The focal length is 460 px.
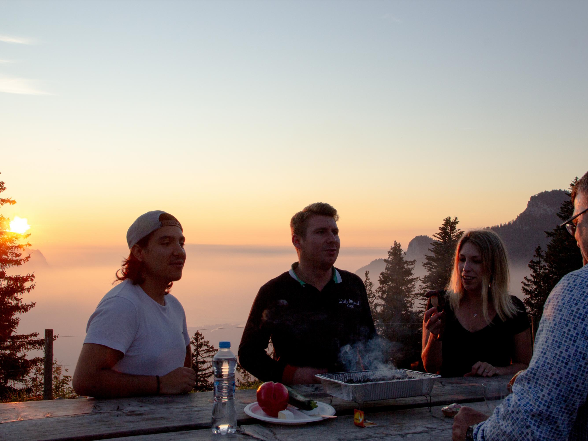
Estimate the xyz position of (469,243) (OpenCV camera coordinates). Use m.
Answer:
(1.52, 0.20, 3.93)

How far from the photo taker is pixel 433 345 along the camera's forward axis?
3.68 metres

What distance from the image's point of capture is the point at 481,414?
1773mm

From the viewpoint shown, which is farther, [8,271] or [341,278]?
[8,271]

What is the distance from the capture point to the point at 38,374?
20.8 metres

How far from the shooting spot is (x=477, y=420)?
1.73 m

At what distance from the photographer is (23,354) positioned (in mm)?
22541

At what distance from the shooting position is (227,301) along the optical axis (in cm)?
6133

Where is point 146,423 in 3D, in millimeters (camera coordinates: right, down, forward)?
(-659, 908, 2047)

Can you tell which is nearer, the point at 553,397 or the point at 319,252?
the point at 553,397

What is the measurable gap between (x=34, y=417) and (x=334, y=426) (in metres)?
1.41

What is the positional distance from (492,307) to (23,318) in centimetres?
2509

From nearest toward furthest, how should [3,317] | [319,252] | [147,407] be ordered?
[147,407], [319,252], [3,317]

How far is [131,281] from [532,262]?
3268 cm

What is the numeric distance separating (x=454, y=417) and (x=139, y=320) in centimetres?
186

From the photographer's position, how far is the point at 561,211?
26.9 meters

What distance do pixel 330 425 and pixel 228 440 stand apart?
1.62 ft

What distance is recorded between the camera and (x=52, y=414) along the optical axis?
7.29 feet

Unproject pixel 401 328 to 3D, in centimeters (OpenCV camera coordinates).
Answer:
(816, 822, 3457)

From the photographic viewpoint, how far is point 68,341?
13.5m

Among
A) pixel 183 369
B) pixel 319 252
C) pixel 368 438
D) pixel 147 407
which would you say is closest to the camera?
pixel 368 438

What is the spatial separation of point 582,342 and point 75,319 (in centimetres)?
6021

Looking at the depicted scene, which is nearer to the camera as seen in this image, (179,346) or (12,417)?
(12,417)
